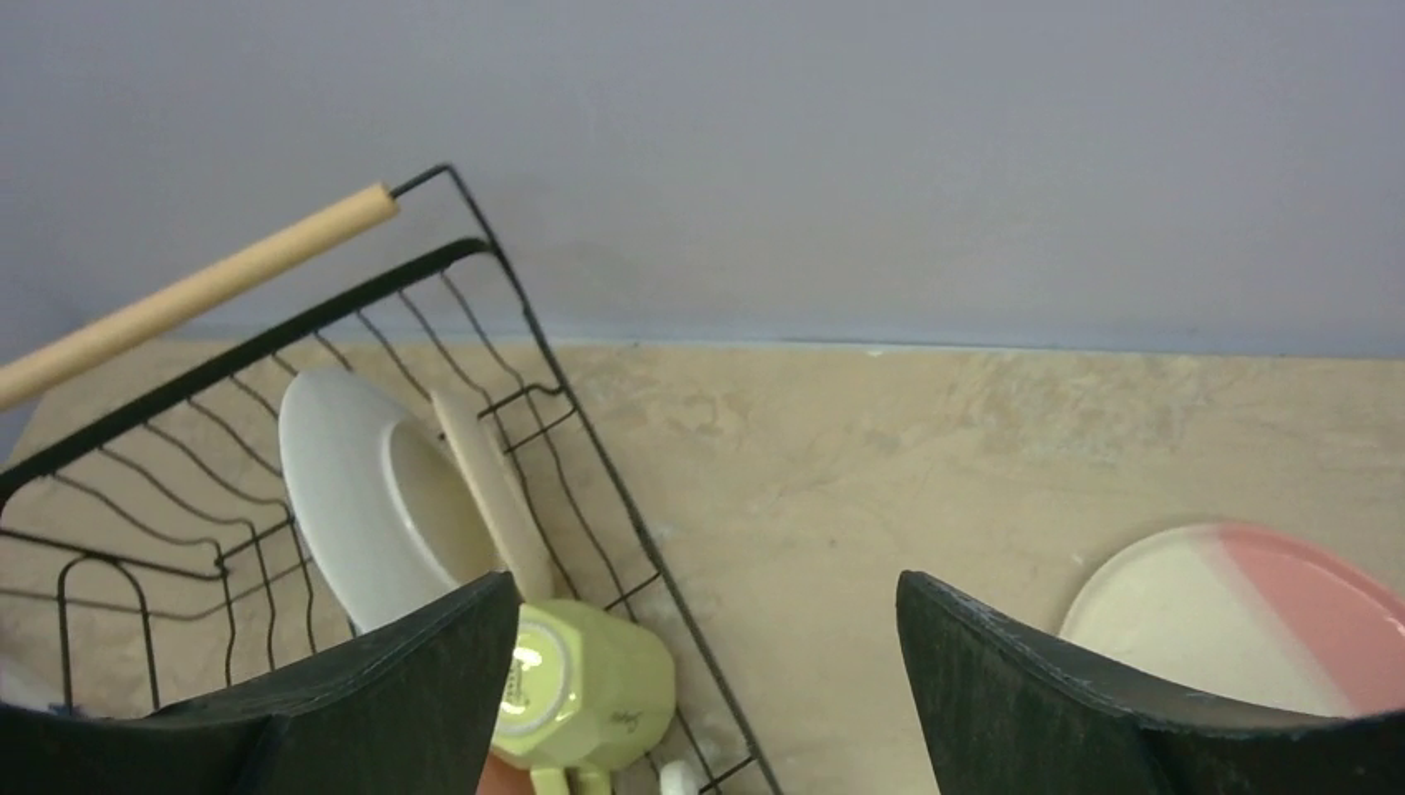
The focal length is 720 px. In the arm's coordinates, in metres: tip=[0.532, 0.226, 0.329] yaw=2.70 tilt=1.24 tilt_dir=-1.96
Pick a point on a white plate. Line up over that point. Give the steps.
White plate: at (396, 537)
Going straight down, the gripper lands at: (790, 724)
Error right in the picture ≈ -0.168 m
Error up in the picture ≈ 0.071 m
Picture right, in the arm's axes = (cos(yaw), sin(yaw)) = (cos(2.70), sin(2.70)) = (-0.904, 0.427)
Picture up, in the arm's axes = (-sin(yaw), cos(yaw)) = (-0.427, -0.904)
Move = error right * picture right + error up * picture up = -0.168 * (-0.904, 0.427) + 0.071 * (-0.427, -0.904) = (0.122, -0.136) m
Goal = tip + move = (0.532, 0.226) + (0.122, -0.136) = (0.654, 0.090) m
Distance to move = sqrt(0.122^2 + (-0.136)^2) = 0.183 m
Lined up before the move (within 0.02 m)? 0.183 >= 0.02, so no
